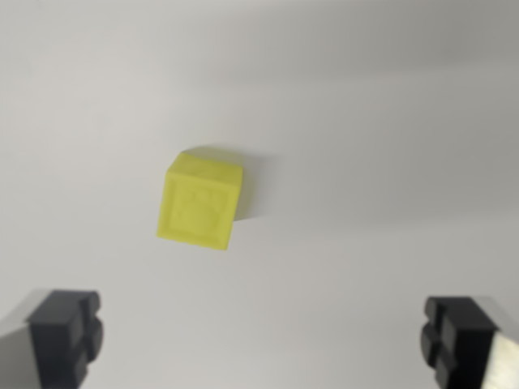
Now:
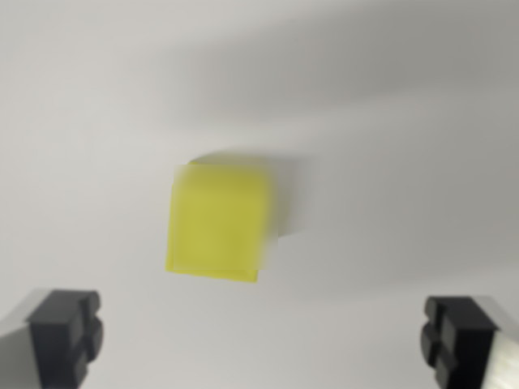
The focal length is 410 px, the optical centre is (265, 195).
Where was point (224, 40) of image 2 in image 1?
[215, 58]
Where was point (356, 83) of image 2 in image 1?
[317, 100]
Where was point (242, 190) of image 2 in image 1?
[220, 178]
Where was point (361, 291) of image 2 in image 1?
[311, 265]
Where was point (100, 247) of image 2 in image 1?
[103, 215]
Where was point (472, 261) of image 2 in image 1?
[399, 247]
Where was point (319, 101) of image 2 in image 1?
[287, 112]
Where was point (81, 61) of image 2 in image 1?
[99, 64]
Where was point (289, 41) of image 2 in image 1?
[266, 63]
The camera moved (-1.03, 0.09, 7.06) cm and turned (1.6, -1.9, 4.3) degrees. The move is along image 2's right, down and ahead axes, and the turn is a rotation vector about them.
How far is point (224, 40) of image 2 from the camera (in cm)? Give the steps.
Match in image 1: (215, 58)
Lens distortion: small
Without the rotation = (215, 58) rotated by (-1.6, 1.9, -4.3) degrees = (220, 75)
Shift in y = 75 - 40 = 35 px
Pixels from centre = 75 - 195 = -120 px
Depth = (focal length · move down - pixels from centre · move ahead) / shift = (410 · 0.09 - (-120) · 7.06) / 35 = (36.9 - (-847.2)) / 35 = 884.1 / 35 = 25.3 cm
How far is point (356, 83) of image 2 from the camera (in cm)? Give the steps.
Match in image 1: (317, 100)
Lens distortion: small
Without the rotation = (317, 100) rotated by (-1.6, 1.9, -4.3) degrees = (324, 107)
Shift in x = 324 - 356 = -32 px
Pixels from centre = 324 - 265 = 59 px
Depth = (focal length · move right - pixels from centre · move ahead) / shift = (410 · (-1.03) - 59 · 7.06) / (-32) = (-422.3 - 416.54) / (-32) = -838.84 / (-32) = 26.2 cm
